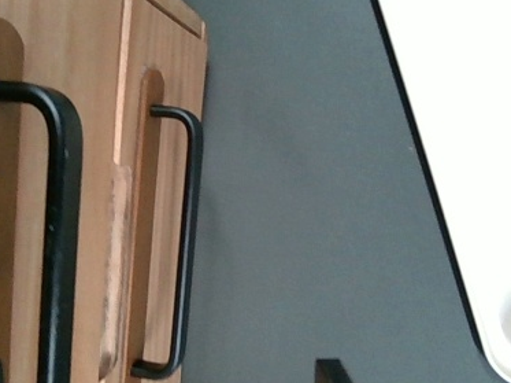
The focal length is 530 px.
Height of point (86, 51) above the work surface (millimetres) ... 206
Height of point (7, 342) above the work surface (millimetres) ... 268
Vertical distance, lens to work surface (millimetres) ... 430
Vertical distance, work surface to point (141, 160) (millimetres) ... 141
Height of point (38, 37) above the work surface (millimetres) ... 246
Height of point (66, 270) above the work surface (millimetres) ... 277
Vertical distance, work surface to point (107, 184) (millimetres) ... 177
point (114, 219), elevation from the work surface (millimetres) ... 168
